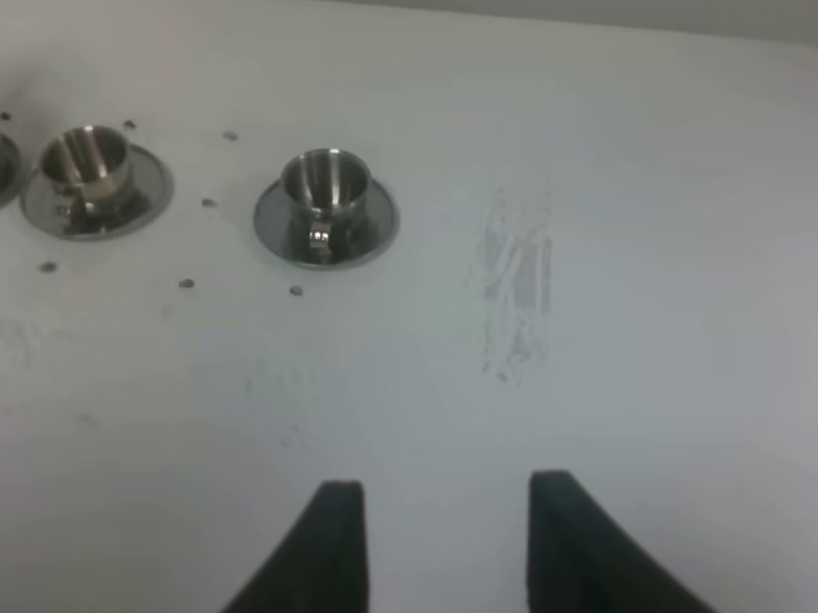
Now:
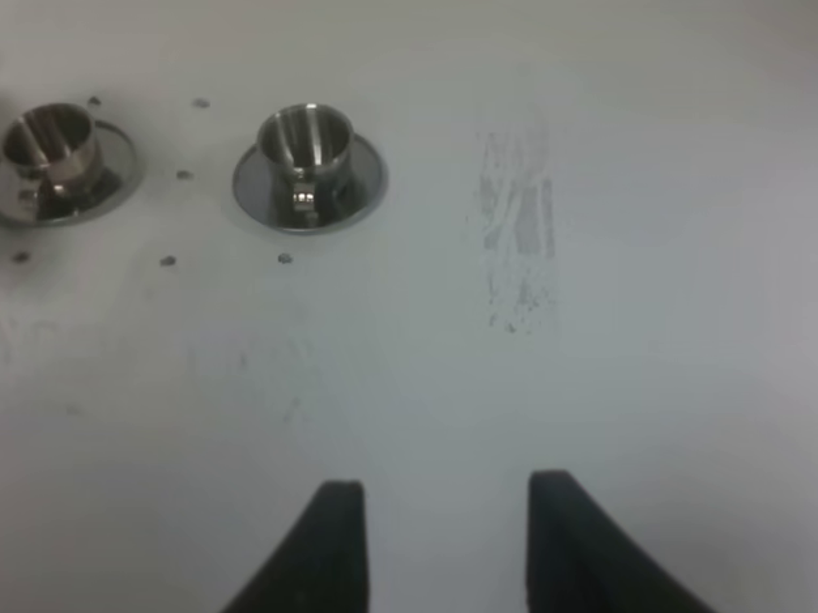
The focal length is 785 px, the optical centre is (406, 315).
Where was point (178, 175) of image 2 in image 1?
[203, 203]
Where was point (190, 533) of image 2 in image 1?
[186, 543]
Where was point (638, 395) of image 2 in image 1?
[616, 449]
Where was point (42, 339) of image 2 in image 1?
[62, 346]
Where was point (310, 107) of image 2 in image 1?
[333, 152]
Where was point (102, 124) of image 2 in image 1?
[136, 148]
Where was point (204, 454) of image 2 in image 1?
[205, 469]
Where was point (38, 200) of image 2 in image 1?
[70, 216]
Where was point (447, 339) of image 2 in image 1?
[442, 380]
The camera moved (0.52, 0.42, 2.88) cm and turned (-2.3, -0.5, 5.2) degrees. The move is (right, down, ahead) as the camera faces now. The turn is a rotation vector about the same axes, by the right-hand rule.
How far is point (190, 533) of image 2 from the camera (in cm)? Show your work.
Same point in image 1: (186, 543)
Lens distortion: small
Corrected for the turn = (186, 543) rotated by (2.3, 0.5, -5.2) degrees = (216, 527)
Parallax in x = 216 - 190 = 26 px
Pixels from centre = 216 - 406 = -190 px
Depth = (focal length * move right - pixels from centre * move ahead) / parallax = (785 * 0.52 - (-190) * 2.88) / 26 = (408.2 - (-547.2)) / 26 = 955.4 / 26 = 36.7 cm
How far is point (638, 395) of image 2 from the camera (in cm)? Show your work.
Same point in image 1: (616, 449)
Lens distortion: small
Corrected for the turn = (616, 449) rotated by (2.3, 0.5, -5.2) degrees = (632, 397)
Parallax in x = 632 - 638 = -6 px, too small to triangulate
Depth by eye ~ 40.6 cm
